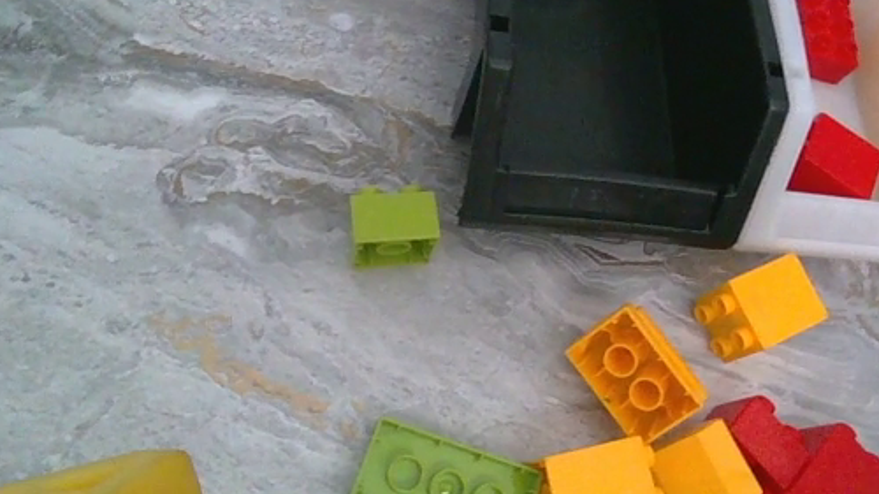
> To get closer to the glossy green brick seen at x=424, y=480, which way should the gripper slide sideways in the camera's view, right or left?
left
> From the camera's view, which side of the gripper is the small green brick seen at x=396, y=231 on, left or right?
left
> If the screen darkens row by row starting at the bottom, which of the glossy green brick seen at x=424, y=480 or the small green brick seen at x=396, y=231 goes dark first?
the glossy green brick
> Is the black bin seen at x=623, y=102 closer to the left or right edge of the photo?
right
